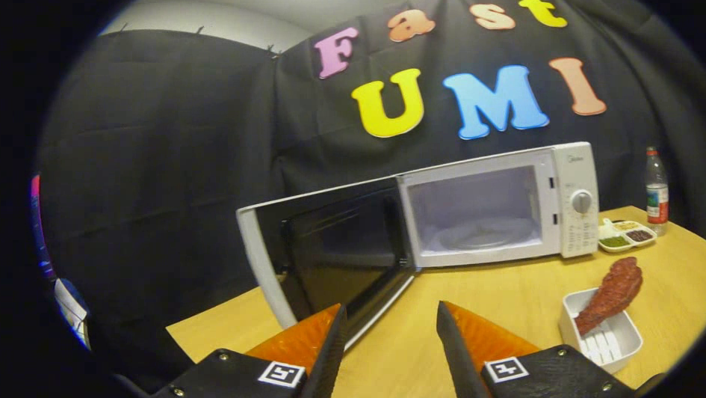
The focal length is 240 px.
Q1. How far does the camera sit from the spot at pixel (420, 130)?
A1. 90.2 cm

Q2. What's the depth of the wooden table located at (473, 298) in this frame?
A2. 35.7 cm

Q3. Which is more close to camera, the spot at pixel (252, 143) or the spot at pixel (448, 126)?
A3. the spot at pixel (448, 126)

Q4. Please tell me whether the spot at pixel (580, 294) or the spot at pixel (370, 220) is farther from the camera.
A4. the spot at pixel (370, 220)

